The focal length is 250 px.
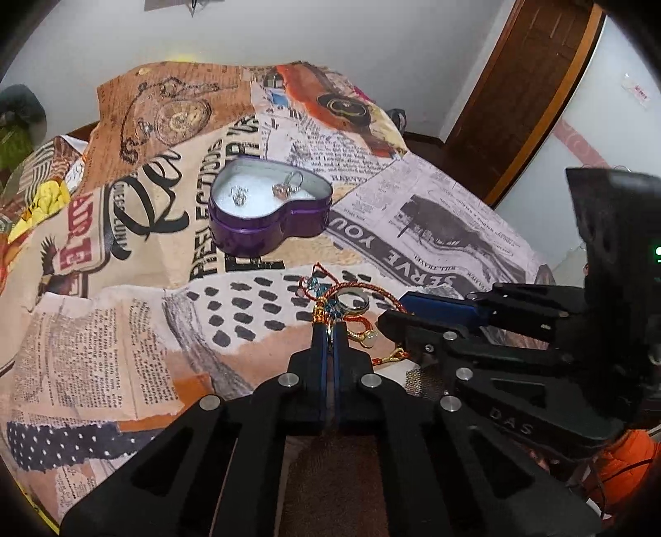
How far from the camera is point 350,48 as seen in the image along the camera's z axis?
1072mm

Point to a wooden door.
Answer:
(525, 91)

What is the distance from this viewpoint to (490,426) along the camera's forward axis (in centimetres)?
5.1

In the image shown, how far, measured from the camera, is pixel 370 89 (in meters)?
1.385

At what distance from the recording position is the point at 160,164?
0.240m

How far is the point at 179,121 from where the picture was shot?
39.3 cm

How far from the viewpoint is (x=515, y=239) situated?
11.09 inches

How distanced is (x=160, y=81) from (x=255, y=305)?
1.927ft

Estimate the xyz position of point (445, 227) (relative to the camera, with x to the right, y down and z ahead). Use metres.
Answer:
(0.126, -0.042, 0.257)

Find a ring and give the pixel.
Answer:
(289, 184)

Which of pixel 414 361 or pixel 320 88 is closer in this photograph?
pixel 414 361

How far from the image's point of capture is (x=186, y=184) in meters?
0.221

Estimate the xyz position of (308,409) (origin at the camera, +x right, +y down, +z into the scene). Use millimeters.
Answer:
(-7, 44, 69)

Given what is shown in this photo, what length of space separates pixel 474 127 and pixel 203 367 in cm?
222.6

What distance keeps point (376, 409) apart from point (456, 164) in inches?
89.18

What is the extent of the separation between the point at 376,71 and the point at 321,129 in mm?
1439

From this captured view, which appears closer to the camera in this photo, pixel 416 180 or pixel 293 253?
pixel 293 253

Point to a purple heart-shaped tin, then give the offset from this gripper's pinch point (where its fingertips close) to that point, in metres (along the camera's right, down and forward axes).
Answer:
(269, 223), offset (-0.040, -0.062, 0.031)

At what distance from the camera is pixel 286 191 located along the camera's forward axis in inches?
7.84

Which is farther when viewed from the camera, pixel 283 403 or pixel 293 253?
pixel 293 253
